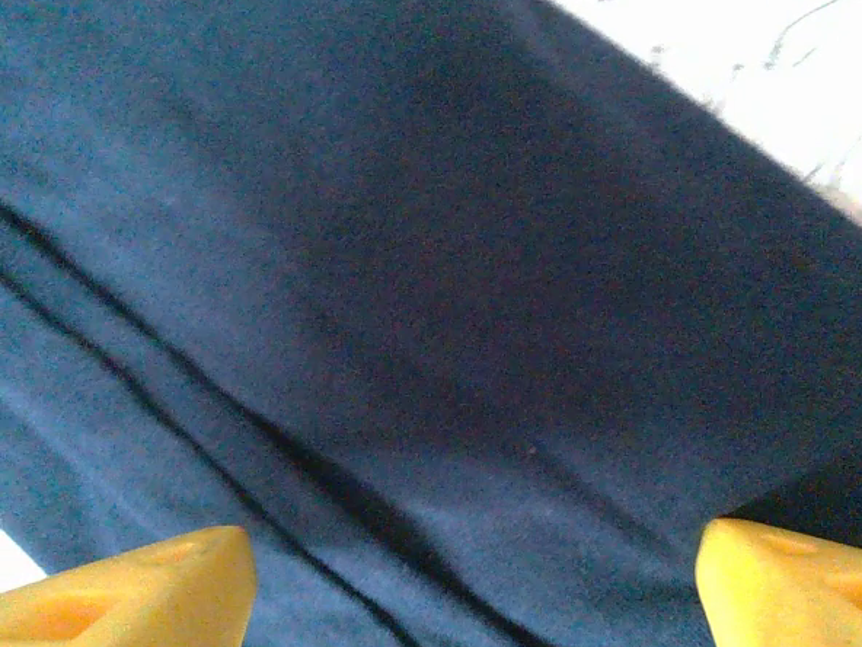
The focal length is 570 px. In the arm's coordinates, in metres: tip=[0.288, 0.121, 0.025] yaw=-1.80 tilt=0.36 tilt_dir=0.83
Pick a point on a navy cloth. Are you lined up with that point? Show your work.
Navy cloth: at (386, 281)
Where the gripper would land: (493, 517)
Error right in the picture ≈ -0.020 m
Error up in the picture ≈ 0.042 m
Picture right, in the arm's axes = (cos(yaw), sin(yaw)) = (cos(-1.80), sin(-1.80)) = (-0.227, -0.974)
Picture up, in the arm's axes = (-sin(yaw), cos(yaw)) = (0.974, -0.227)
Move = error right × picture right + error up × picture up = -0.020 × (-0.227, -0.974) + 0.042 × (0.974, -0.227) = (0.045, 0.010) m
Goal = tip + move = (0.288, 0.121) + (0.045, 0.010) = (0.333, 0.131) m
Distance to move = √(0.045² + 0.010²) = 0.046 m
Lined up (within 0.02 m)? 0.046 ≥ 0.02, so no
